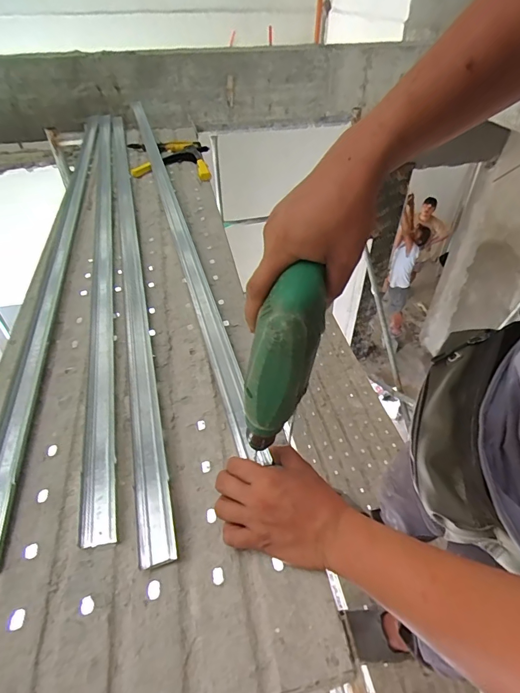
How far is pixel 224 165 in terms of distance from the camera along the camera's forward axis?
1597 millimetres

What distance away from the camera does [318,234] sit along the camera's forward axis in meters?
0.323

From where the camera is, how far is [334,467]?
136.5 cm

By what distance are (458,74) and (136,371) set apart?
1.675ft

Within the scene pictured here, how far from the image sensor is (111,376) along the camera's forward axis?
23.29 inches

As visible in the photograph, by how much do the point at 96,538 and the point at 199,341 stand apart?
0.319 m

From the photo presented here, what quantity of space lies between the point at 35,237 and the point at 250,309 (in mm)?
1882

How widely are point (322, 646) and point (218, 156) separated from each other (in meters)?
1.590

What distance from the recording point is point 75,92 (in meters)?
1.584

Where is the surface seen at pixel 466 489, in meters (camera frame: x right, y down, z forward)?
(0.196, 0.136, 0.375)

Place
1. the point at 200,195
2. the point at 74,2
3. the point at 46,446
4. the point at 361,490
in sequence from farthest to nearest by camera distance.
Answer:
the point at 74,2, the point at 361,490, the point at 200,195, the point at 46,446

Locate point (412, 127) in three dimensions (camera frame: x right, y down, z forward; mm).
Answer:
(121, -174, 314)

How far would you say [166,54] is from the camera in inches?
62.61

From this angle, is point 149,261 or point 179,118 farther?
point 179,118

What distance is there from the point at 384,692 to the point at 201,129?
1724 millimetres

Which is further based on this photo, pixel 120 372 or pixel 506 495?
pixel 120 372

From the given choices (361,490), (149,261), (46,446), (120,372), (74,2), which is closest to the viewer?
(46,446)

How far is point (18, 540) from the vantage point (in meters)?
0.416

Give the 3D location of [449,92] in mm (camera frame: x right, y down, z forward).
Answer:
(149, -200, 311)

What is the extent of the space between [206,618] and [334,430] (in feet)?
3.817

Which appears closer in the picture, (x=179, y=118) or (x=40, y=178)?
(x=40, y=178)

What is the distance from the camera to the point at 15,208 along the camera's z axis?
1.698 metres

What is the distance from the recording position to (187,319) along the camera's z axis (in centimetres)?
68.0
